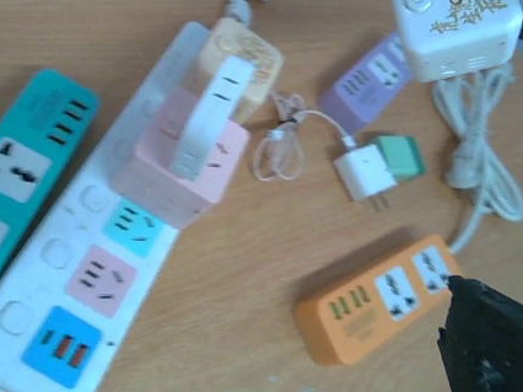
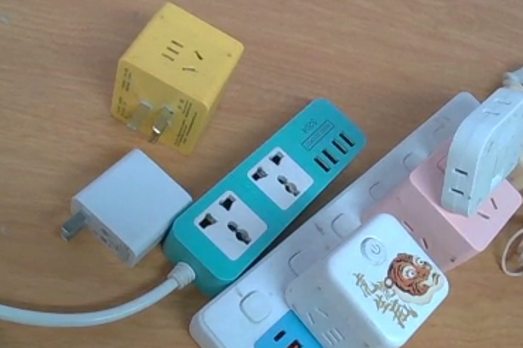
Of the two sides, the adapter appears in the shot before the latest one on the right.
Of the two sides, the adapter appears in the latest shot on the left.
